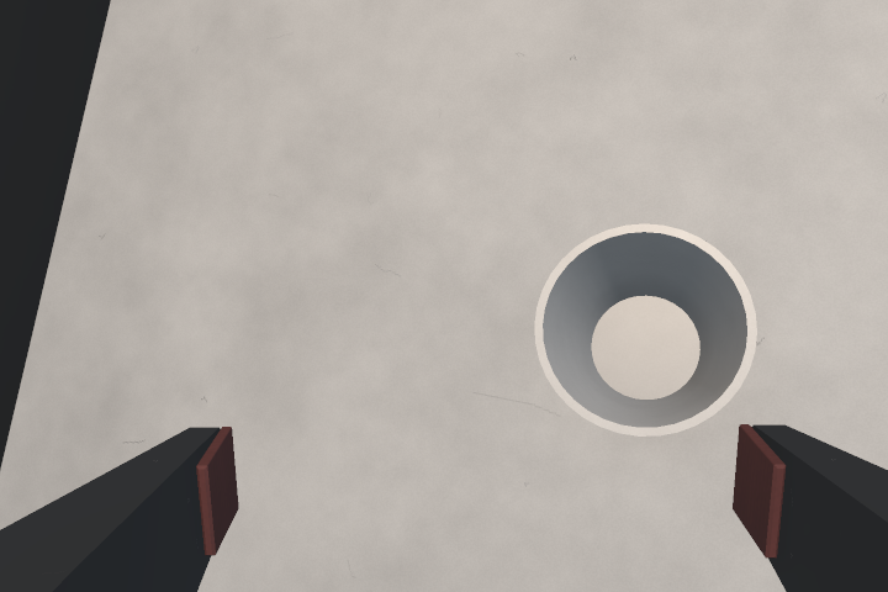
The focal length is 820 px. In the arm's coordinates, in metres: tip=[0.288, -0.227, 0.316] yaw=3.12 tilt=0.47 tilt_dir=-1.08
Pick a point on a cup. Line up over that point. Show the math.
Cup: at (645, 329)
Spot straight below the gripper: (582, 439)
Error right in the image ≈ 0.030 m
Error up in the image ≈ 0.048 m
Image right, in the arm's axes = (cos(yaw), sin(yaw)) = (cos(3.12), sin(3.12)) = (-1.000, 0.022)
Image up, in the arm's axes = (-sin(yaw), cos(yaw)) = (-0.022, -1.000)
Move = error right × image right + error up × image up = 0.030 × (-1.000, 0.022) + 0.048 × (-0.022, -1.000) = (-0.031, -0.047) m
Goal = tip + move = (0.288, -0.227) + (-0.031, -0.047) = (0.257, -0.274) m
Distance to move = √((-0.031)² + (-0.047)²) = 0.056 m
Lined up already (within 0.02 m)? 0.056 ≥ 0.02, so no
